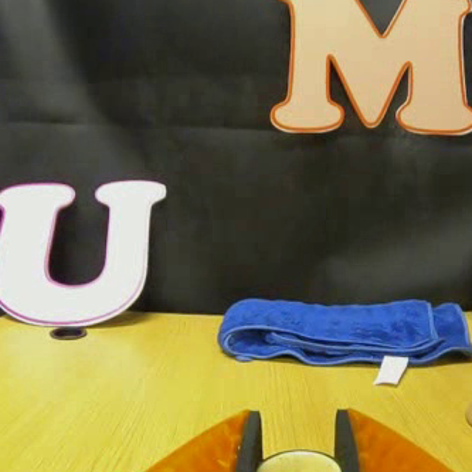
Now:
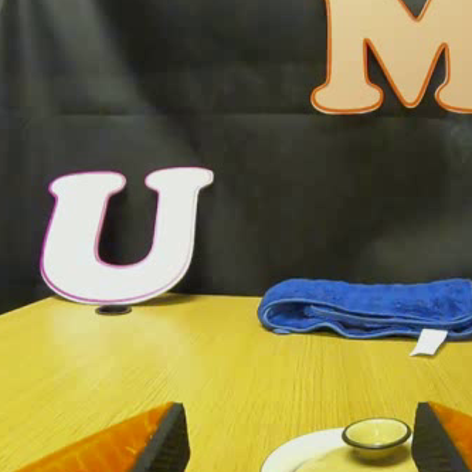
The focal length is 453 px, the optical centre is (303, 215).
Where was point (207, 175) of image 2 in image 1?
[160, 189]
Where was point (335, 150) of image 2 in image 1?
[291, 167]
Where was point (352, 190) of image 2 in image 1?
[307, 208]
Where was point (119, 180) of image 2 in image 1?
[69, 193]
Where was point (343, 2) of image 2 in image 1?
[309, 15]
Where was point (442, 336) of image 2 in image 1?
[404, 363]
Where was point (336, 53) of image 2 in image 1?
[299, 68]
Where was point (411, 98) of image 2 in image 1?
[372, 118]
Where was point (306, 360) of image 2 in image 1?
[272, 391]
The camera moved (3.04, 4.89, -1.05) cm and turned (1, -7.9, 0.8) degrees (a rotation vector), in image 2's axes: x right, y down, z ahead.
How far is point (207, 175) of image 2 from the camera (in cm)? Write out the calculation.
Same point in image 1: (160, 189)
Lens distortion: too large to triangulate
Depth ≈ 82.3 cm
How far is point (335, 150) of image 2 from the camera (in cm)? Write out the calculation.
Same point in image 1: (291, 167)
Lens distortion: too large to triangulate
Depth ≈ 78.3 cm
